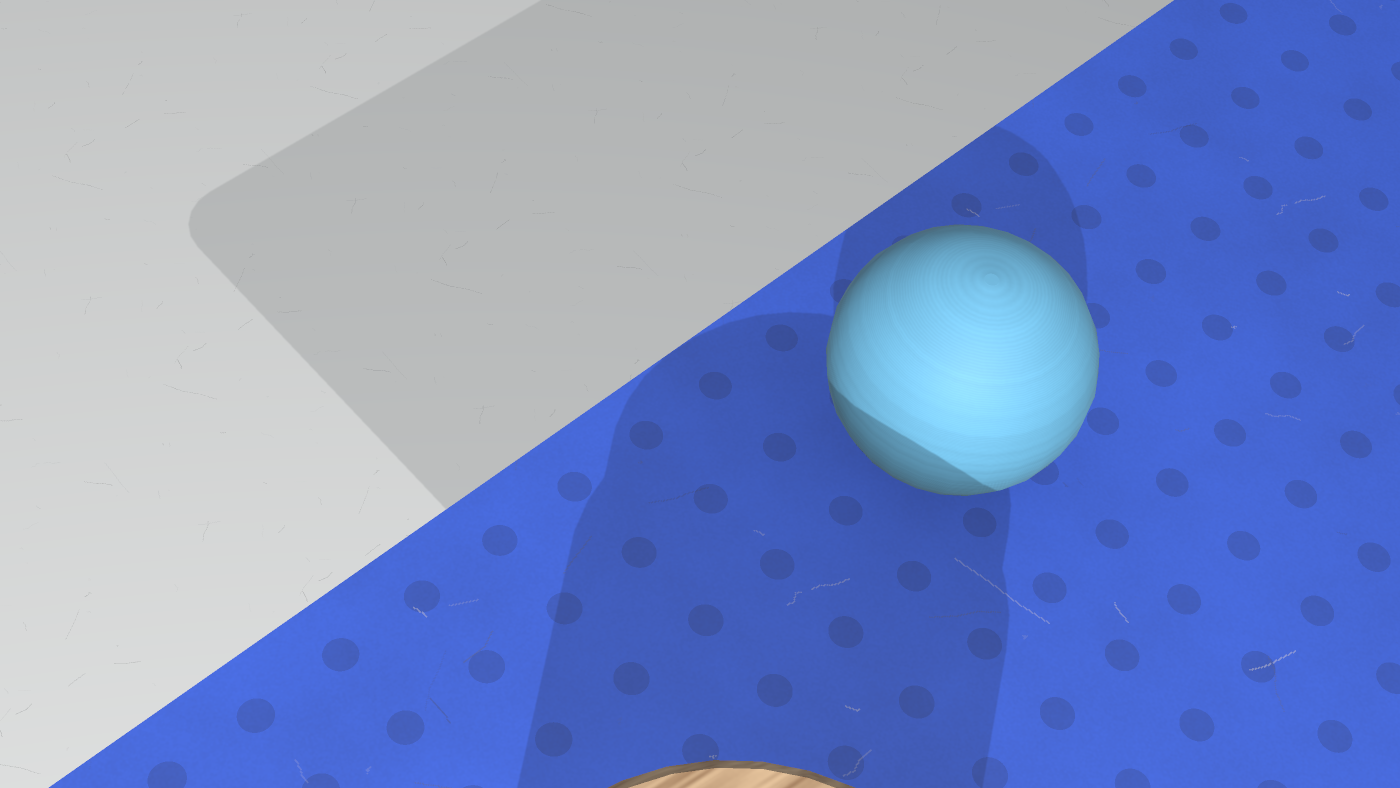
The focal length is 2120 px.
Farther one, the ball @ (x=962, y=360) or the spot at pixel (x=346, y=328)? The spot at pixel (x=346, y=328)
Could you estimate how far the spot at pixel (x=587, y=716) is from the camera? 42.1 cm
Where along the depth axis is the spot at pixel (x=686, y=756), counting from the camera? 41.8 cm
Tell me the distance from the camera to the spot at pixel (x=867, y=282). 43.2 cm
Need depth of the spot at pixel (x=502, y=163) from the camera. 137.4 cm
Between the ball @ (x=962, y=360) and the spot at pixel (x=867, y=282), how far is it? 2.9 cm
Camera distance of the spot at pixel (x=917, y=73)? 145.8 cm
